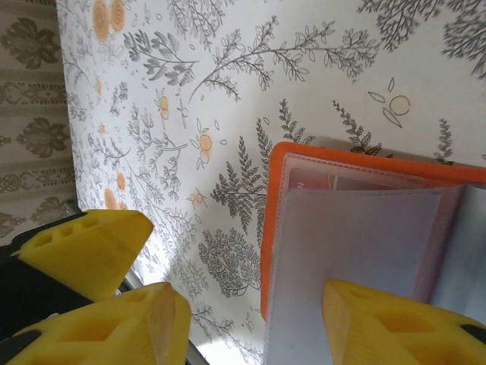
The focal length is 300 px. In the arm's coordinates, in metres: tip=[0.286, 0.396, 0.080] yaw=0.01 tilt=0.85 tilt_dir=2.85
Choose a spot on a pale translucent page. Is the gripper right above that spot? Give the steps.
Pale translucent page: pixel (349, 252)
Going straight down, the gripper lands at: (294, 270)
Error right in the picture ≈ 0.015 m
Error up in the picture ≈ 0.008 m
Picture right, in the arm's axes = (cos(yaw), sin(yaw)) = (cos(0.01), sin(0.01)) = (1.000, 0.010)
Picture up, in the arm's axes = (-sin(yaw), cos(yaw)) = (-0.010, 1.000)
Move = error right × picture right + error up × picture up = 0.015 × (1.000, 0.010) + 0.008 × (-0.010, 1.000) = (0.015, 0.008) m
New position = tip + move = (0.286, 0.396) + (0.015, 0.008) = (0.301, 0.404) m
Length of the move = √(0.015² + 0.008²) = 0.017 m
Lined up (within 0.02 m)? 0.017 < 0.02, so yes
